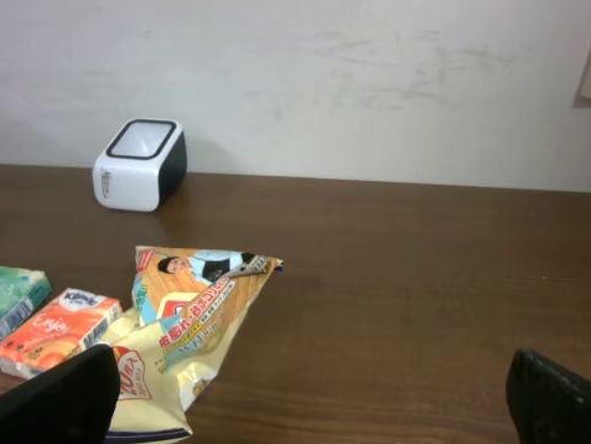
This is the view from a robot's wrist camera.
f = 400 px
<question>Judge whether the surface at <542, 223> lies more than 300 millimeters away from the camera. Reply YES or NO.</question>
<answer>YES</answer>
<question>Of the surface at <274, 396> and the surface at <570, 277>, which is a longer way from the camera?</question>
<answer>The surface at <570, 277>.</answer>
<question>Depth-wise, which is further back, the surface at <498, 360> or the surface at <574, 253>?</question>
<answer>Farther: the surface at <574, 253></answer>
